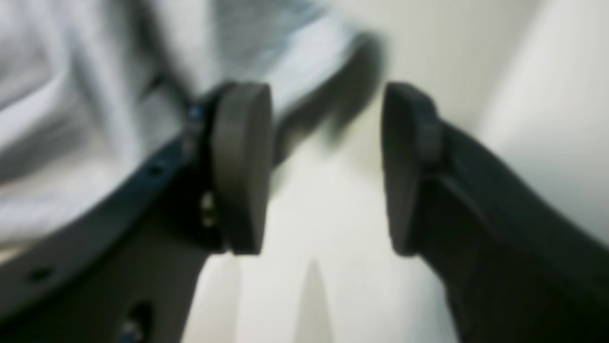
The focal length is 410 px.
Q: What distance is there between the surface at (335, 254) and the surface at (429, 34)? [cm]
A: 11.7
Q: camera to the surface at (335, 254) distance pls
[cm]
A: 18.9
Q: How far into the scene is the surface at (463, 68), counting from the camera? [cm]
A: 19.4
